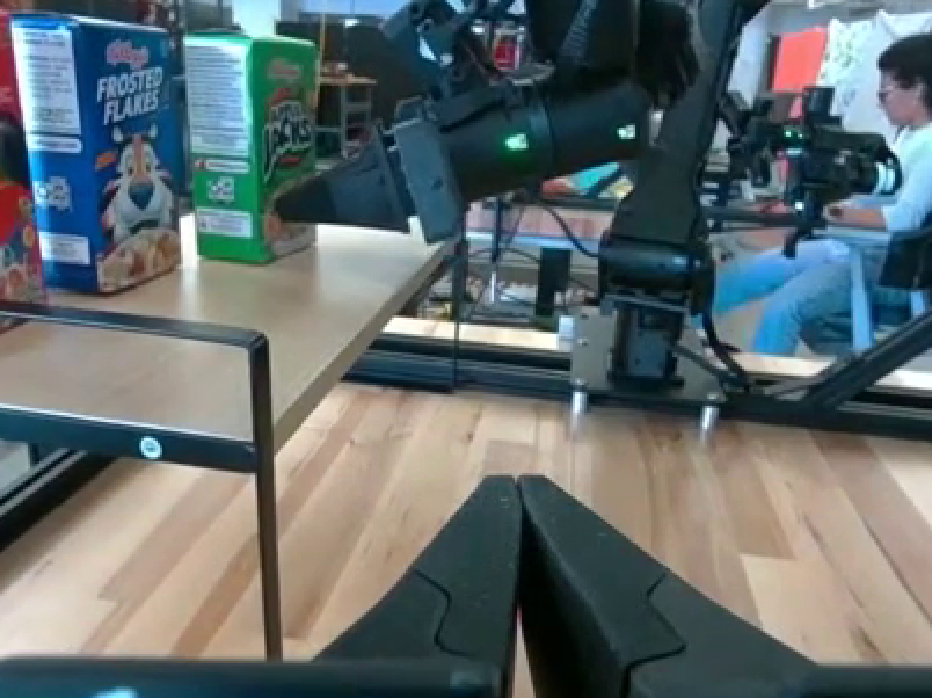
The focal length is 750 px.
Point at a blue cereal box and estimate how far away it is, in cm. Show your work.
Pixel: (103, 121)
Edge pixels: (88, 19), (122, 286)
Size in pixels = sqrt((122 - 88)^2 + (286 - 19)^2) = 269 px
Actual size ≈ 11.8 cm
Distance = focal length * actual size / size in pixels = 750 * 11.8 / 269 = 32.9 cm
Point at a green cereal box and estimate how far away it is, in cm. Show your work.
Pixel: (251, 73)
Edge pixels: (251, 38), (251, 260)
Size in pixels = 260 - 38 = 222 px
Actual size ≈ 11.8 cm
Distance = focal length * actual size / size in pixels = 750 * 11.8 / 222 = 39.9 cm
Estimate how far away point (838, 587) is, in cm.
42.4
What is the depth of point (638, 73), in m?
0.419
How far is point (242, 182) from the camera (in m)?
0.420
